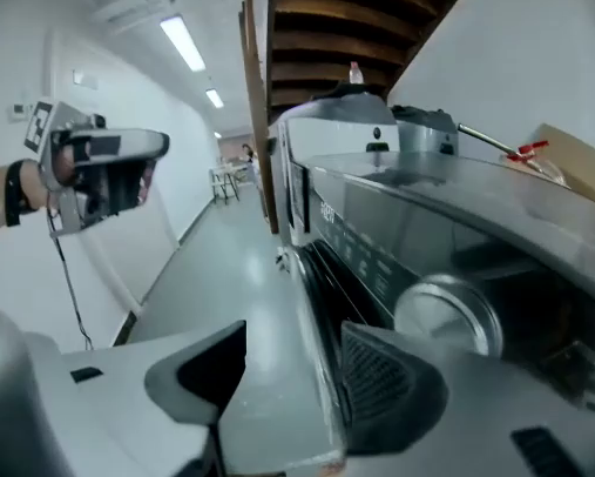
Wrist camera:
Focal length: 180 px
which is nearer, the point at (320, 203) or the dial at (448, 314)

the dial at (448, 314)

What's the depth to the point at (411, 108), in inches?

33.2 inches

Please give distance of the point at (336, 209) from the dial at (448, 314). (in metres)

0.156 metres

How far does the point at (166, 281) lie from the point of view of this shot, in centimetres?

143.5 centimetres

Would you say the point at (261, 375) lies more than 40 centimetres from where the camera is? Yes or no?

yes

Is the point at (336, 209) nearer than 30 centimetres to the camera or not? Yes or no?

yes

